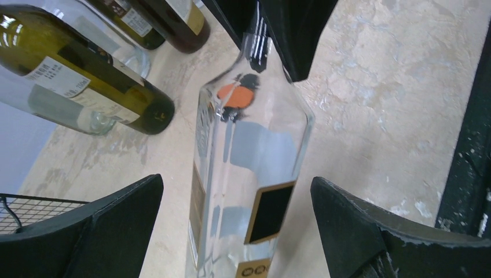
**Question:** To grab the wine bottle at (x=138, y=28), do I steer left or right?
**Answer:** It's left for the wine bottle at (x=138, y=28).

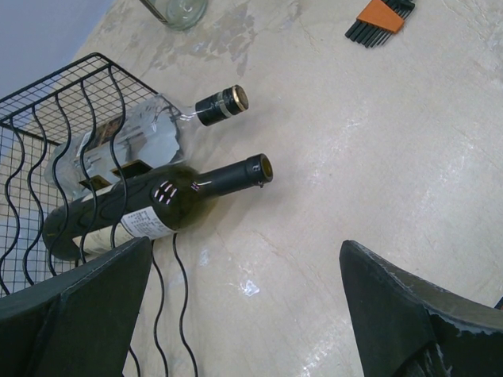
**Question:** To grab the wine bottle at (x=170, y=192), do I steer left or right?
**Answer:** It's left for the wine bottle at (x=170, y=192).

